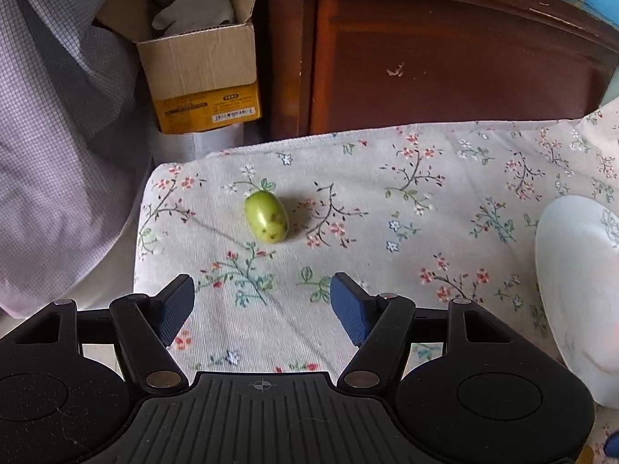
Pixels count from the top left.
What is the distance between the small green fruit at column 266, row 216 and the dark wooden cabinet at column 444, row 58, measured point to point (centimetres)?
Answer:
19.0
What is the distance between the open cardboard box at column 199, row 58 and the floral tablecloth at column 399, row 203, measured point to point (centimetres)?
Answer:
24.5
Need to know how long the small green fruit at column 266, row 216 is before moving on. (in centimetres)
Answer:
3.6
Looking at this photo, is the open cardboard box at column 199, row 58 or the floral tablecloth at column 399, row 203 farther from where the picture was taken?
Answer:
open cardboard box
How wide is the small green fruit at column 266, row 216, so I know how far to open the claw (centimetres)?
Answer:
2.6
